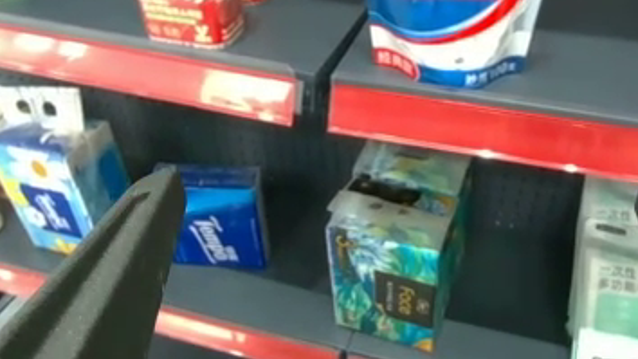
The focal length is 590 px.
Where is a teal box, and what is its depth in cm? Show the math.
Position in the image: (60, 172)
Edge pixels: (10, 203), (115, 150)
Span in the image = √((115 - 10)² + (203 - 150)²) = 118 px
True span ≈ 15.2 cm
Depth = focal length · true span / span in the image = 590 · 15.2 / 118 = 76.0 cm
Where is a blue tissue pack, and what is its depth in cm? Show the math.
Position in the image: (224, 224)
Edge pixels: (212, 166), (212, 264)
Span in the image = 264 - 166 = 98 px
True span ≈ 13.6 cm
Depth = focal length · true span / span in the image = 590 · 13.6 / 98 = 81.9 cm
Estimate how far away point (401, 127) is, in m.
0.466
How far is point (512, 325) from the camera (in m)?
0.764
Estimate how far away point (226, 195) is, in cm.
73.4
